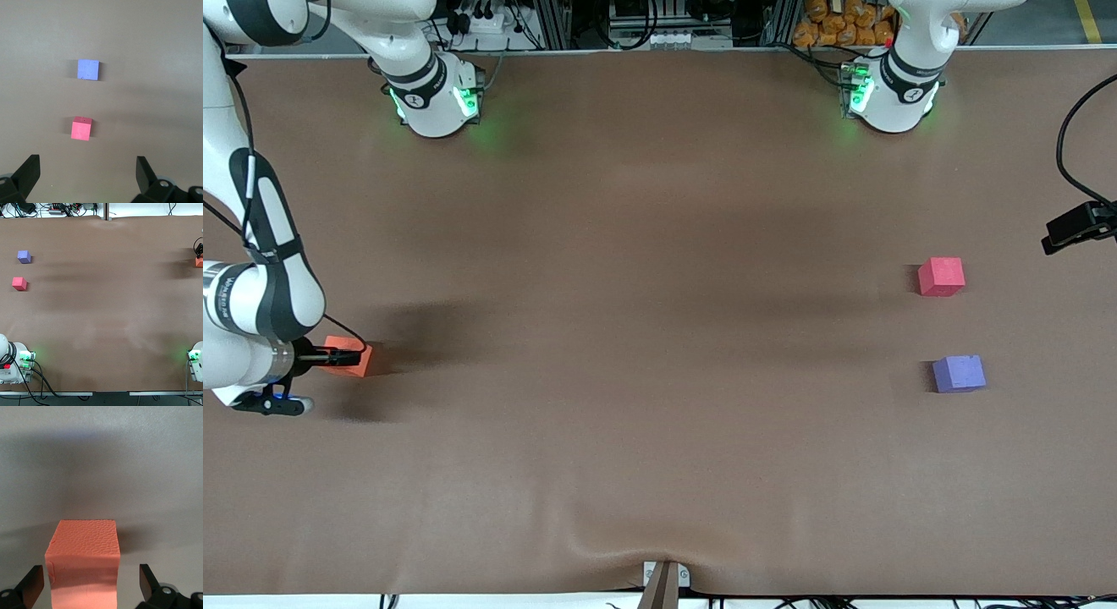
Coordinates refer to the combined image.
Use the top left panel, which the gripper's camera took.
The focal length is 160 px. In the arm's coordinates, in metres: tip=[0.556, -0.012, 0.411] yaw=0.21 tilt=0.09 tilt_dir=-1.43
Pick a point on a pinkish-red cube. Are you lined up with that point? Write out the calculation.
Pinkish-red cube: pixel (81, 128)
Going straight down, the gripper lands at: (96, 99)
Gap right in the image ~ -0.050 m
Gap up in the image ~ -0.087 m
Image right, in the arm's axes = (cos(yaw), sin(yaw)) = (cos(0.21), sin(0.21)) = (0.978, 0.208)
Image up, in the arm's axes = (-sin(yaw), cos(yaw)) = (-0.208, 0.978)
Move = gap right * image right + gap up * image up = -0.050 * (0.978, 0.208) + (-0.087) * (-0.208, 0.978) = (-0.031, -0.095) m
Goal = tip + move = (0.556, -0.012) + (-0.031, -0.095) = (0.525, -0.107) m
Length of the move = sqrt((-0.031)**2 + (-0.095)**2) = 0.100 m
Lined up (within 0.02 m)? 0.100 >= 0.02, so no
